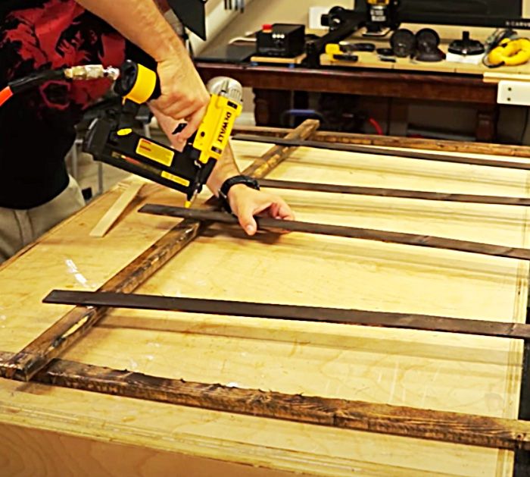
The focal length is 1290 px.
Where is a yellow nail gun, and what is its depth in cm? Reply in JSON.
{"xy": [154, 153], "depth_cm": 223.0}
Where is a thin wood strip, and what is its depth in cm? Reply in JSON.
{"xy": [116, 210], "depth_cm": 231.5}
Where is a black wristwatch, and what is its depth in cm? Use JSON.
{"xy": [233, 183], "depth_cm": 231.2}
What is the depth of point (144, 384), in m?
1.771
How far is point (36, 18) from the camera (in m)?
2.213
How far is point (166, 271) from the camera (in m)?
2.108
